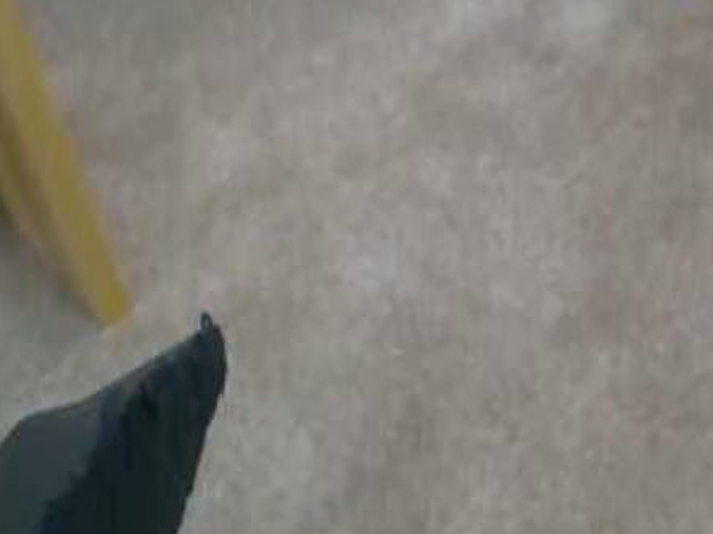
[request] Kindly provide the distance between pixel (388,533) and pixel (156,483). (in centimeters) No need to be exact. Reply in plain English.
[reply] Straight line: 41 centimeters.
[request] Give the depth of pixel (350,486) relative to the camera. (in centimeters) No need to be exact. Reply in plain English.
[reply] 53 centimeters, roughly.
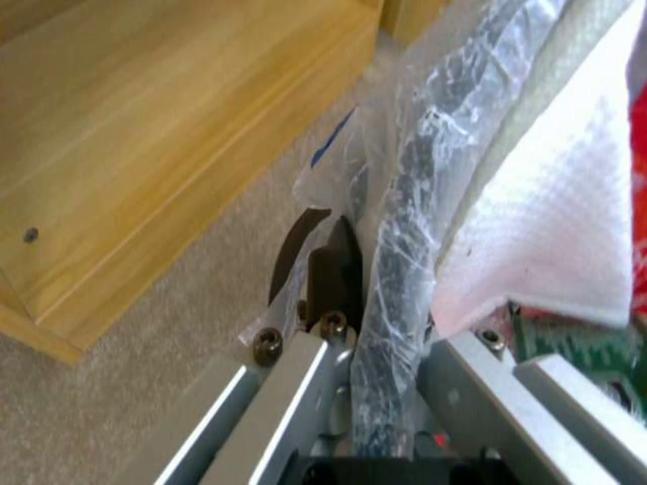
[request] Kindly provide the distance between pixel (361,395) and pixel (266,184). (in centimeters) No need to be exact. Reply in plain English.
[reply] Straight line: 41 centimeters.
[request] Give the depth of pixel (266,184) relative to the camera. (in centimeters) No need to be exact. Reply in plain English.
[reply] 48 centimeters, roughly.
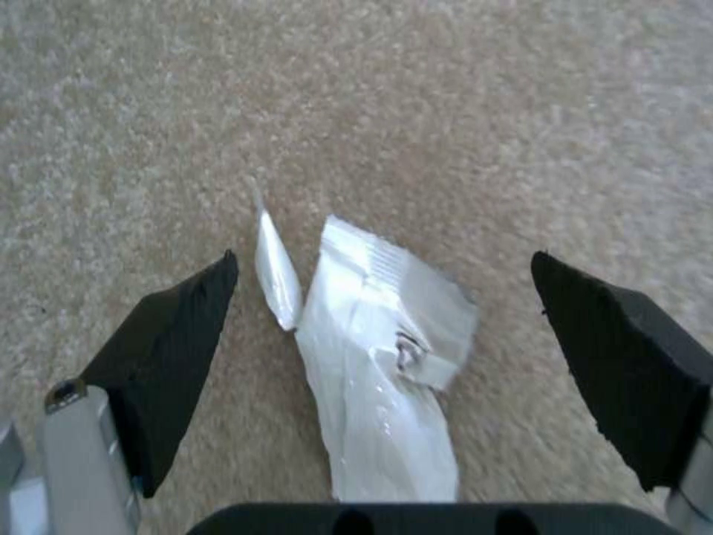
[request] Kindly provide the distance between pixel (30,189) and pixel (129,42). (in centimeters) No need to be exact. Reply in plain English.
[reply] Straight line: 6 centimeters.
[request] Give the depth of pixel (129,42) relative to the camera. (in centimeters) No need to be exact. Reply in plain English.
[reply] 14 centimeters, roughly.
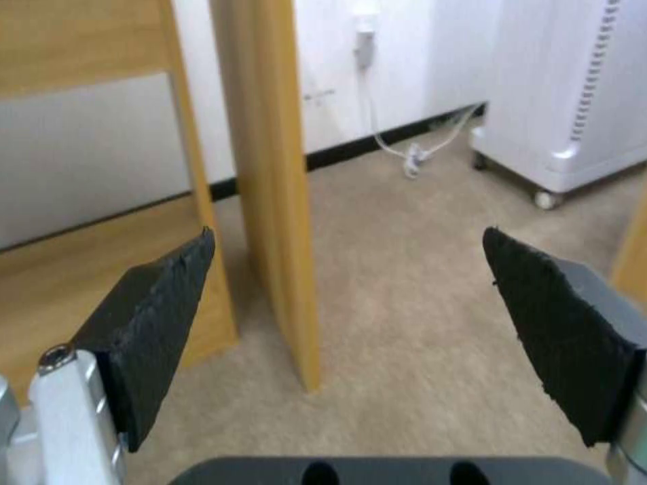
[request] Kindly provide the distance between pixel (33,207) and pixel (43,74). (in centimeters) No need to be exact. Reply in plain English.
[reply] Straight line: 60 centimeters.
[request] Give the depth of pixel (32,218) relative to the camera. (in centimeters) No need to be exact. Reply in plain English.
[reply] 83 centimeters, roughly.
